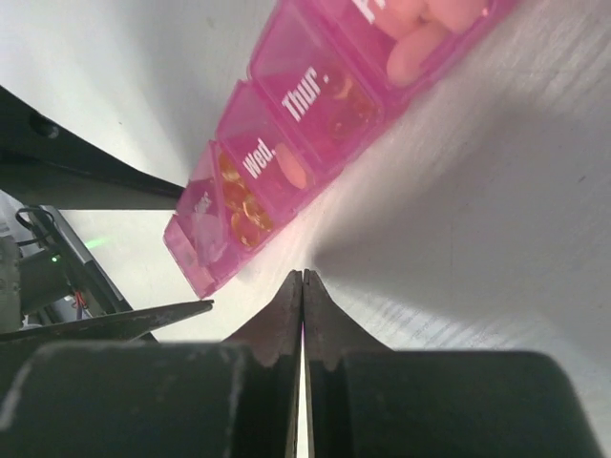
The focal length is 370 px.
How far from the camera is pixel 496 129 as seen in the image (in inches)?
3.81

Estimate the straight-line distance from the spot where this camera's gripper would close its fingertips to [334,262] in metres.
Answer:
0.017

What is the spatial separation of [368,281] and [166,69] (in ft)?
0.442

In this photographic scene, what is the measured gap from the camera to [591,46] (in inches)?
3.10

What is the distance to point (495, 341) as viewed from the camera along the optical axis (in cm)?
12.3

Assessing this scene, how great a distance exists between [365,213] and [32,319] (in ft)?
1.503

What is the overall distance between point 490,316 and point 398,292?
33 millimetres

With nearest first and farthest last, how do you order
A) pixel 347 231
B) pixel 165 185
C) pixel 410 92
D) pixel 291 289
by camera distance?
pixel 410 92 < pixel 291 289 < pixel 347 231 < pixel 165 185

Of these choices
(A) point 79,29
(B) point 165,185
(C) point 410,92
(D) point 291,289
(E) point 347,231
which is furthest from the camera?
(A) point 79,29

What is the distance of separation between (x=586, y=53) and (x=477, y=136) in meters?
0.028

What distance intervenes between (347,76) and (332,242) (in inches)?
3.13

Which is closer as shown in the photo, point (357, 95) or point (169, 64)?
point (357, 95)

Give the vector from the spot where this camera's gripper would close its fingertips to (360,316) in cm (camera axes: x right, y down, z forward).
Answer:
(2.6, 2.0, 1.0)

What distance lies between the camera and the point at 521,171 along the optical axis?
0.319 feet

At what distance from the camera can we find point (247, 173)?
12.2 cm

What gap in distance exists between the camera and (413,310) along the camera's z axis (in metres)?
0.140

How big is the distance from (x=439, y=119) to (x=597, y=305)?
2.64 inches

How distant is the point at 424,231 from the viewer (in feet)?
0.404

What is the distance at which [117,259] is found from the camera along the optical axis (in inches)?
12.97

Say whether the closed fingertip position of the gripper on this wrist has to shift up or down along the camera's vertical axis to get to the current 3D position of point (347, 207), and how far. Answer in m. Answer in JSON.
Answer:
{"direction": "up", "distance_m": 0.026}

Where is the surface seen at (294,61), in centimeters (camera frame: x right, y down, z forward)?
(-0.2, -4.2, 9.1)

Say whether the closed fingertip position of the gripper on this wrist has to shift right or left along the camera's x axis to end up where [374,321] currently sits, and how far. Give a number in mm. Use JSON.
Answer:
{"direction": "right", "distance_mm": 32}

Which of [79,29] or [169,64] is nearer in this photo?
[169,64]

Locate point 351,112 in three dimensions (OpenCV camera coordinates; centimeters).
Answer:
(1.2, -2.8, 8.7)

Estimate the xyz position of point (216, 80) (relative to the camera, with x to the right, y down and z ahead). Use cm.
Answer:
(-3.7, -6.3, 15.6)

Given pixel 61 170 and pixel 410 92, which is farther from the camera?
pixel 61 170

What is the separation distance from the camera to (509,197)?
0.334 ft
